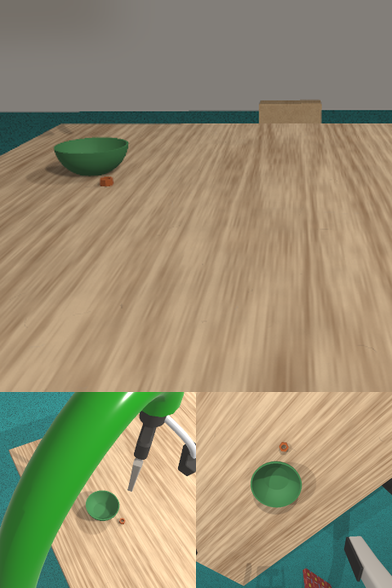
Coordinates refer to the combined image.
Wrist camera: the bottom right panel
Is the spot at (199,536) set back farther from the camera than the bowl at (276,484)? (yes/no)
yes
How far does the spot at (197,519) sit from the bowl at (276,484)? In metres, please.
Approximately 0.215 m.
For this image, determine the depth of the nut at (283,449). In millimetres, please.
It's about 342 mm away.
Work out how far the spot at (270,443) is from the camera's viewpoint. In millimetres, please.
It's roughly 339 mm from the lens.
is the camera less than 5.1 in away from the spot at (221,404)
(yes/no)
no
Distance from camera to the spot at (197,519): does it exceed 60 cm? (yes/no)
no
